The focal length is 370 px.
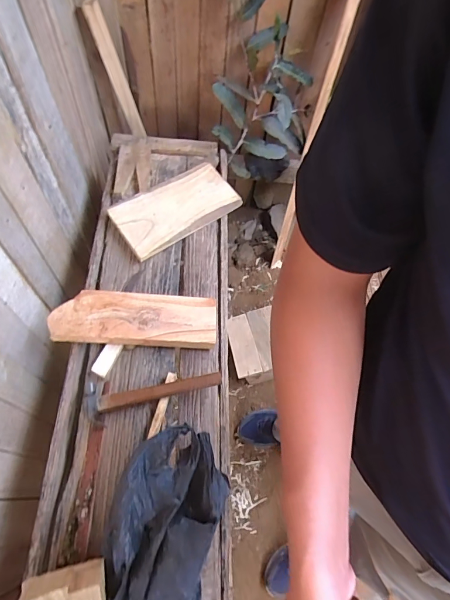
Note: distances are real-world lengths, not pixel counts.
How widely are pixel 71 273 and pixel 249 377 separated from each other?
704 mm

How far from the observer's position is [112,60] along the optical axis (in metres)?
1.109

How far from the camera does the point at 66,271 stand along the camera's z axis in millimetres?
1012

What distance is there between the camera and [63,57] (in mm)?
903

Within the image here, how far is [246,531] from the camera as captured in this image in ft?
3.903

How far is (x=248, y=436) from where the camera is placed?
1273 millimetres

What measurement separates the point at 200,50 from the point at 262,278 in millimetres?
866

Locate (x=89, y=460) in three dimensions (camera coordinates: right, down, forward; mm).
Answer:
(-259, 303, 715)

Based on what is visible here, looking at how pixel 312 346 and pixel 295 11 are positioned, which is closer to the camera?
pixel 312 346

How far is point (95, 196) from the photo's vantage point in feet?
3.899

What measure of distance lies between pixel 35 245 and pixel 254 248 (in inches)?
38.75

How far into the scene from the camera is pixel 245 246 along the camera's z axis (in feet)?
5.425

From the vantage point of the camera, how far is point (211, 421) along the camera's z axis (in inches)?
30.24

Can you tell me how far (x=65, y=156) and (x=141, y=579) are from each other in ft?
3.059

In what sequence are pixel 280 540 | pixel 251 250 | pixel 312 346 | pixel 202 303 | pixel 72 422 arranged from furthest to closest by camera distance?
1. pixel 251 250
2. pixel 280 540
3. pixel 202 303
4. pixel 72 422
5. pixel 312 346

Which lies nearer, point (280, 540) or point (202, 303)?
point (202, 303)

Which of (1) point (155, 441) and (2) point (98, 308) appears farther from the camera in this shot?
(2) point (98, 308)

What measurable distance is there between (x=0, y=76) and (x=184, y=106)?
0.756m

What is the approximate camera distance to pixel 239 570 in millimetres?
1136

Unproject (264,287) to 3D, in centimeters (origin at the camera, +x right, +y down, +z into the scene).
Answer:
(16.5, -5.5, 155.3)

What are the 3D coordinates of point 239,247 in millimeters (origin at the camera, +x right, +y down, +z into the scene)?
(65, -239, 1664)

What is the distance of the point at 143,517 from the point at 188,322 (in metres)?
0.372

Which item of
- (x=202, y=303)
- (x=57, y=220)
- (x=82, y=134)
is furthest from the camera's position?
(x=82, y=134)
